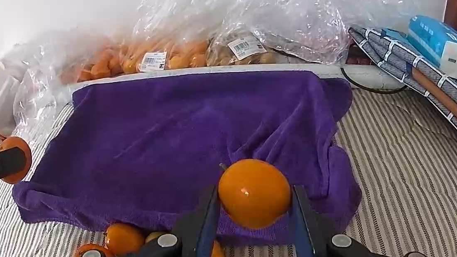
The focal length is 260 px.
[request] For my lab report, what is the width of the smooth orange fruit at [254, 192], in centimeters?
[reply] 2.9cm
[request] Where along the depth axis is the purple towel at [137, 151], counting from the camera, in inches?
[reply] 10.8in
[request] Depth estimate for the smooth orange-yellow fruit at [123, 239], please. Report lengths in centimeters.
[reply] 17.4cm
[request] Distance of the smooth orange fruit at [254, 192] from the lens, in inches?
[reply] 4.0in
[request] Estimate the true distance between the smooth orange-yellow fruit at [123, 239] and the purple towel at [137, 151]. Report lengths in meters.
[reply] 0.122m
